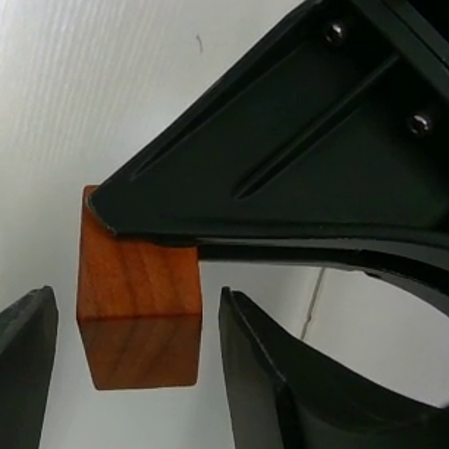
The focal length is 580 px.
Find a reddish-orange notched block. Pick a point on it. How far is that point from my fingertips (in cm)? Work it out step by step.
Where the fingertips would meet: at (135, 304), depth ~ 14.9 cm
Reddish-orange notched block: at (137, 286), depth ~ 13.9 cm
Ahead = object depth - fingertip depth = 13.9 - 14.9 = -1.0 cm
Right of the fingertips ~ 0.1 cm
Down from the fingertips ~ -0.5 cm
Distance = sqrt(ahead**2 + right**2 + down**2) = sqrt((-1.0)**2 + 0.1**2 + (-0.5)**2) = 1.1 cm
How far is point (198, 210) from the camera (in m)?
0.141
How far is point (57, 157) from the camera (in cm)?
33.7
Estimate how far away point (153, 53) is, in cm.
35.0
